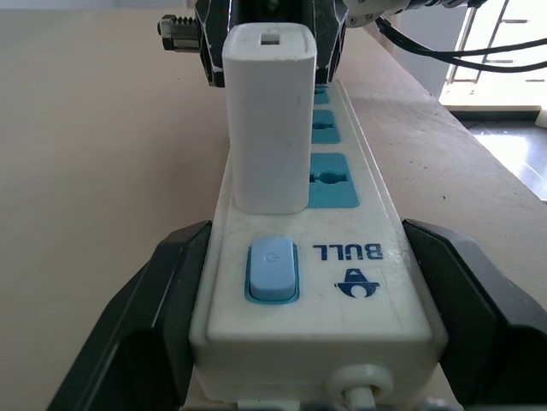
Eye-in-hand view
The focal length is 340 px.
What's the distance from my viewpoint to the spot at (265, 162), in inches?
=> Around 3.6 inches
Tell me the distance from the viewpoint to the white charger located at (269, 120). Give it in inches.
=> Around 3.3 inches
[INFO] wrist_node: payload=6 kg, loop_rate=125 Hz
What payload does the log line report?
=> 6 kg
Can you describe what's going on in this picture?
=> A white power strip with blue sockets and a blue switch lies on a plain beige surface, with a white charger plugged into it. Two black gripper fingers sit on either side of the strip's near end. Dark machinery and black cables are visible at the top, with a bright area in the upper right.
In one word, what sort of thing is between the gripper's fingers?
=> Powerstrip
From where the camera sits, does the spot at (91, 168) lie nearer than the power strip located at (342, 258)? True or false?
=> False
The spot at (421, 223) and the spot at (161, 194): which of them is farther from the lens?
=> The spot at (161, 194)
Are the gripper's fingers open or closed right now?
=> The fingers are open, spread apart on either side of the power strip.
